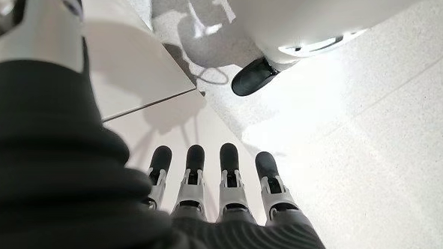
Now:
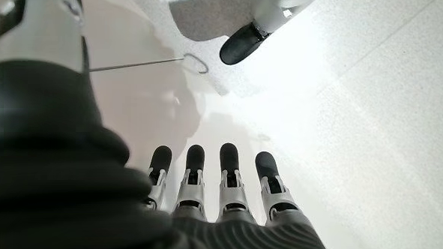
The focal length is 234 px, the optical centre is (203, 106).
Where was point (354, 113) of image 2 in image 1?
[369, 156]
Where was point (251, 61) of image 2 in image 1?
[262, 93]
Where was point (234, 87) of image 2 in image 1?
[243, 118]
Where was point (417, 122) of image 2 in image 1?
[437, 172]
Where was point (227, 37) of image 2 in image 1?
[240, 68]
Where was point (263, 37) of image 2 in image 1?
[276, 71]
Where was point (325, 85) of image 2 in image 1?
[339, 123]
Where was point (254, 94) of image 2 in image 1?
[264, 126]
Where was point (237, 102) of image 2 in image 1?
[246, 133]
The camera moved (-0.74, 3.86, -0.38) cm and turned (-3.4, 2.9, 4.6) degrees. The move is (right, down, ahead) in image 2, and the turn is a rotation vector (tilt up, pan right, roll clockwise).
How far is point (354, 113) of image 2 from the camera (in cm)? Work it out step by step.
In image 1: (369, 156)
Lens distortion: too large to triangulate
Depth ~ 66.1 cm
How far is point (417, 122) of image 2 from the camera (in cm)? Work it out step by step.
In image 1: (437, 172)
Lens distortion: too large to triangulate
Depth ~ 65.1 cm
